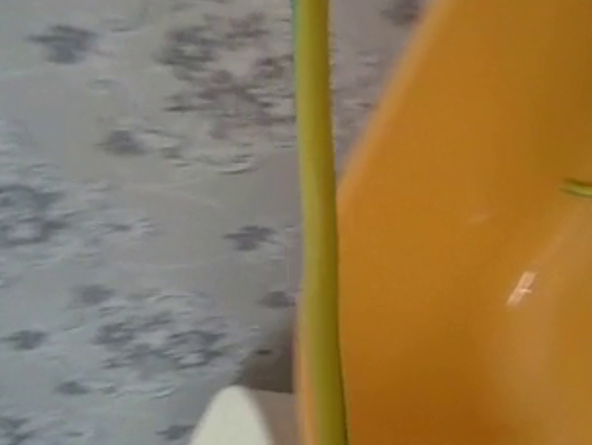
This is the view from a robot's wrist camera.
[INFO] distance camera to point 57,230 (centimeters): 23.5
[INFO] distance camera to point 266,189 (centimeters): 24.0
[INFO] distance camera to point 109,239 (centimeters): 24.2
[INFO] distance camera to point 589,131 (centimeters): 19.1
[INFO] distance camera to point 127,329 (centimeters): 27.2
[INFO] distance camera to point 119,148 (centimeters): 22.0
